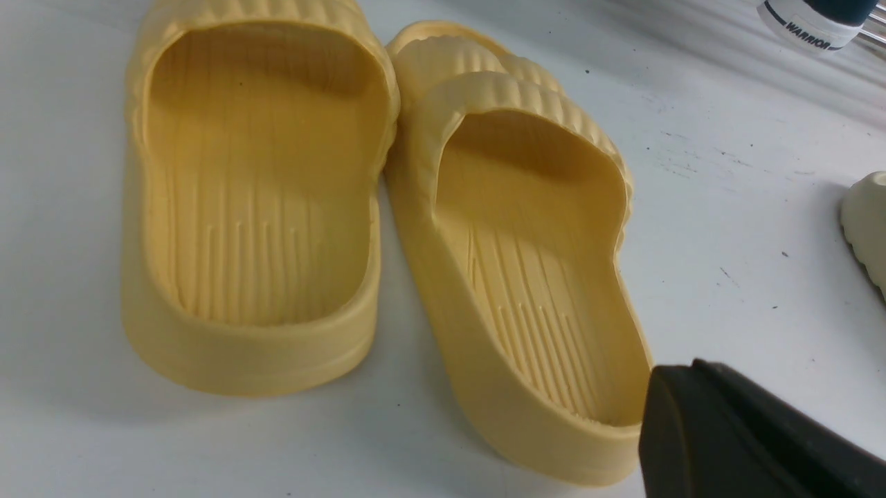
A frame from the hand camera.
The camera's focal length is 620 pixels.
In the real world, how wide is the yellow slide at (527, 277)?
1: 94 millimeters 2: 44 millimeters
1: 94 millimeters
